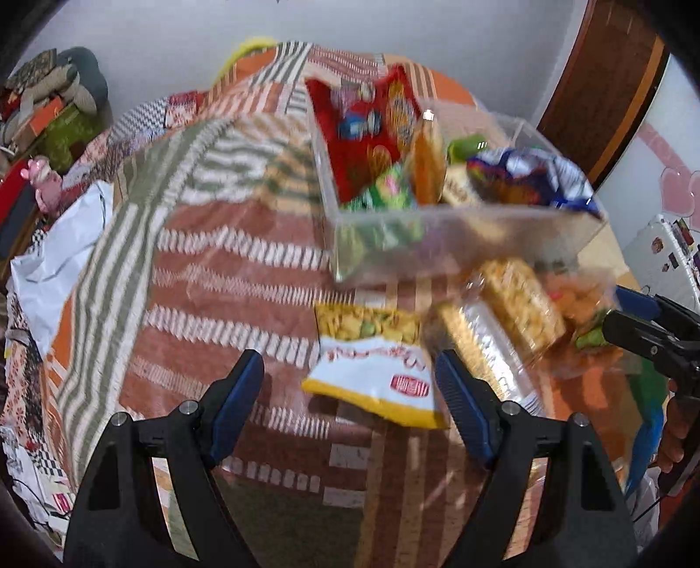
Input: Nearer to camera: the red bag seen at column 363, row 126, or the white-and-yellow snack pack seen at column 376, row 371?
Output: The white-and-yellow snack pack, by the look of it.
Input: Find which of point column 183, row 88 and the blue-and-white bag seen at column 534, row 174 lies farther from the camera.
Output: My answer is point column 183, row 88.
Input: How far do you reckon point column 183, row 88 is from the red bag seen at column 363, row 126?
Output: Around 1.490 meters, point to point.
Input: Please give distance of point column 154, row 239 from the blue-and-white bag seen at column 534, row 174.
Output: I get 0.289 meters.
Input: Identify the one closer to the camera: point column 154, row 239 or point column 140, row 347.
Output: That's point column 140, row 347.
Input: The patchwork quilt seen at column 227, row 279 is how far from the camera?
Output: Around 0.168 meters.
